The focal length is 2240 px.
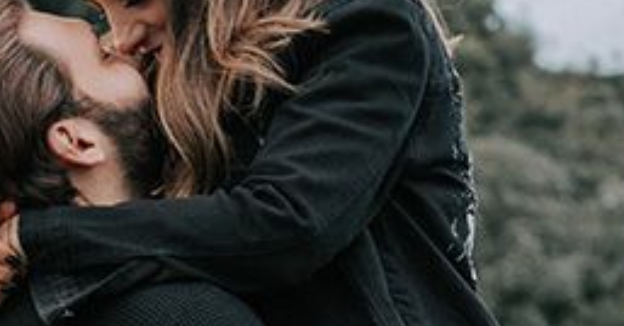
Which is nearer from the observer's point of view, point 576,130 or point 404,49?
point 404,49

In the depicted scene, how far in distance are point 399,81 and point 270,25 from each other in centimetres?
15

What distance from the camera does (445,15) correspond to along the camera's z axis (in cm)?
288

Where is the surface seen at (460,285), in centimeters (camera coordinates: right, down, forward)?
(15, 13, 233)

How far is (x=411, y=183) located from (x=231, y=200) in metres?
0.25

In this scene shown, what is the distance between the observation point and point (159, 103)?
7.43 ft

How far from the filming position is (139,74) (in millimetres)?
2326

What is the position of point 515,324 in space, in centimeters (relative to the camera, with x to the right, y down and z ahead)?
(245, 195, 2729)

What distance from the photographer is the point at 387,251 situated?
90.9 inches

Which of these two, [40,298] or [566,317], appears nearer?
[40,298]

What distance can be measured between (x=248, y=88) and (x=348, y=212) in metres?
0.21

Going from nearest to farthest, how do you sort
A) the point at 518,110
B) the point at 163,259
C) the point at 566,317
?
1. the point at 163,259
2. the point at 566,317
3. the point at 518,110

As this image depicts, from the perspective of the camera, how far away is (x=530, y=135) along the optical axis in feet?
130

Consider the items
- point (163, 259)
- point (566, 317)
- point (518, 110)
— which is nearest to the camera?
point (163, 259)

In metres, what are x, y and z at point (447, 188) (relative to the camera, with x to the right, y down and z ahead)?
(0.14, 0.03, 2.40)

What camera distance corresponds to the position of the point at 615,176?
126 feet

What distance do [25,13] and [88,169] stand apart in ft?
0.56

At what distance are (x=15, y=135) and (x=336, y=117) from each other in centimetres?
33

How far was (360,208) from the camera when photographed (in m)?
2.22

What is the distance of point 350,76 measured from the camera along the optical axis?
2.29 meters

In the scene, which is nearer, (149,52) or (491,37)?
(149,52)

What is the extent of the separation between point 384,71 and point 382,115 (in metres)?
0.06

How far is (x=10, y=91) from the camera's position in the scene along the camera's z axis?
215 centimetres
